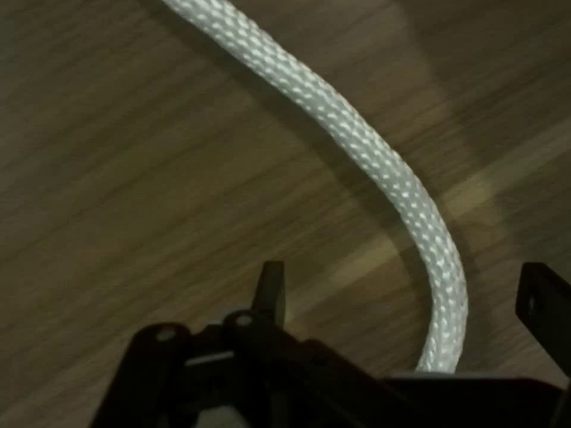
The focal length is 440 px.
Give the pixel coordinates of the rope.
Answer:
(375, 157)

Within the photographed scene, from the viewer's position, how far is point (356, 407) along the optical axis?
0.251ft

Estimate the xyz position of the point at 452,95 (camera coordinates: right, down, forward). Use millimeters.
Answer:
(67, -48, 170)

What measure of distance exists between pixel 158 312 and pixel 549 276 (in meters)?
0.139

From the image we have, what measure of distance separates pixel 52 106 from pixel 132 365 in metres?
0.107

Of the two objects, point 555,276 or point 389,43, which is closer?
point 555,276

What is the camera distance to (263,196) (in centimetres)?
16.8

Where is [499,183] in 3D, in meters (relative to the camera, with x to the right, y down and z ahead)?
(0.088, -0.013, 0.174)

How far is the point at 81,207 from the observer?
0.540ft

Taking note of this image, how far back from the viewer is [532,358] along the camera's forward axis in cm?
18.0

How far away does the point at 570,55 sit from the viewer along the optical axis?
172mm

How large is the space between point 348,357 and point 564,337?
3.14 inches

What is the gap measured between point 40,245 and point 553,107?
20.6cm

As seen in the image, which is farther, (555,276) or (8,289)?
(8,289)

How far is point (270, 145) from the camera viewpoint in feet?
0.549

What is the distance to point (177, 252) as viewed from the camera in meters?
0.168

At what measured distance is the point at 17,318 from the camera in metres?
0.166

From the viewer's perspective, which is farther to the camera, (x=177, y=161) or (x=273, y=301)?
(x=177, y=161)
